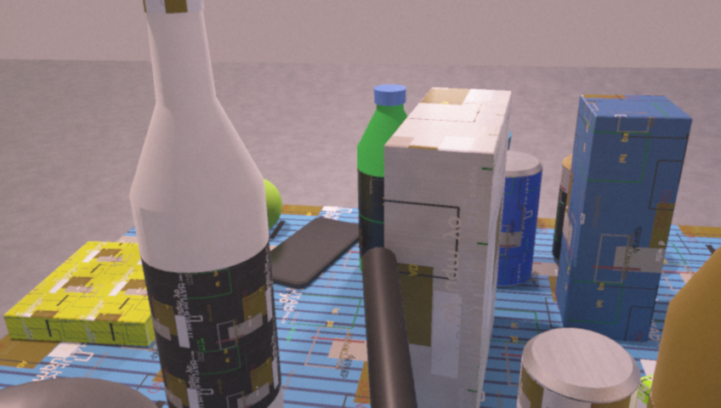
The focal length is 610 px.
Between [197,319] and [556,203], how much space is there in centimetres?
212.5

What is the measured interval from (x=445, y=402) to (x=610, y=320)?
0.607ft

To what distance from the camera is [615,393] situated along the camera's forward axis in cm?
26.8

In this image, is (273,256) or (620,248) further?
(273,256)

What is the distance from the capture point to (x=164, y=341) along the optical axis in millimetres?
364

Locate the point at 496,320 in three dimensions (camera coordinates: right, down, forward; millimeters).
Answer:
(122, 104, 549)

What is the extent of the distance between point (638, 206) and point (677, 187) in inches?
1.20

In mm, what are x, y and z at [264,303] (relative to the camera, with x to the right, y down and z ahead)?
(-58, 60, 371)

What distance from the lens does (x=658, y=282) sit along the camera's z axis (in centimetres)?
49.1

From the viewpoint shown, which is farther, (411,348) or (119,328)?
(119,328)

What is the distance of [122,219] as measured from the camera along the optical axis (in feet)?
7.359

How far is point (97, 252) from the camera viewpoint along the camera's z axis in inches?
24.77

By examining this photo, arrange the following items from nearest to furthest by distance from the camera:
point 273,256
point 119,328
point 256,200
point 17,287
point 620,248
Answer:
1. point 256,200
2. point 620,248
3. point 119,328
4. point 273,256
5. point 17,287

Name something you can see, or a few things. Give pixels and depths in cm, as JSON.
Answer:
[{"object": "phone", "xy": [311, 251], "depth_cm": 66.0}, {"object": "box", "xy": [619, 212], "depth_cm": 47.3}]

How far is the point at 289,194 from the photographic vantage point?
7.998ft

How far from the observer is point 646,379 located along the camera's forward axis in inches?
13.60

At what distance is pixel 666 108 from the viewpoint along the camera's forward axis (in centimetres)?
46.2
